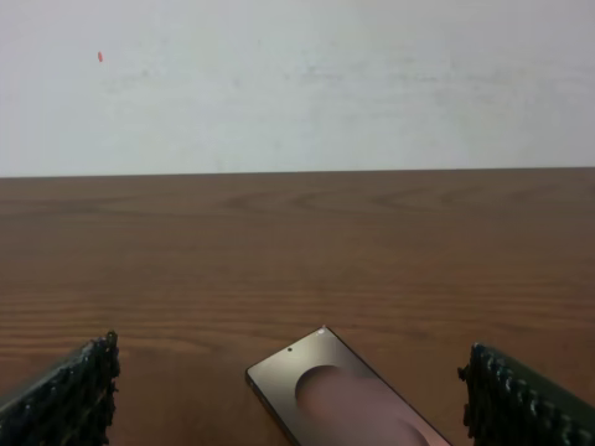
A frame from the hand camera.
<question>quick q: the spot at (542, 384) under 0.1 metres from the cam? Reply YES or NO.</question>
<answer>YES</answer>
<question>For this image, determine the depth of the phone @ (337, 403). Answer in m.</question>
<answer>roughly 0.270 metres</answer>
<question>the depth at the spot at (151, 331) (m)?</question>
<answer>roughly 0.333 metres</answer>
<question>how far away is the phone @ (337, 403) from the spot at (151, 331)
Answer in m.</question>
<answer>roughly 0.164 metres</answer>
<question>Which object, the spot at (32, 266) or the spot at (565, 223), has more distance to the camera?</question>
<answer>the spot at (565, 223)</answer>
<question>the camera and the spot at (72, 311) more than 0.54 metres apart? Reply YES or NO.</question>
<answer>NO</answer>
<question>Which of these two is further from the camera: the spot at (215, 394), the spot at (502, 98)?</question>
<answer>the spot at (502, 98)</answer>
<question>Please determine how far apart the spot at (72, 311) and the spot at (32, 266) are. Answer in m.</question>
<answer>roughly 0.095 metres</answer>
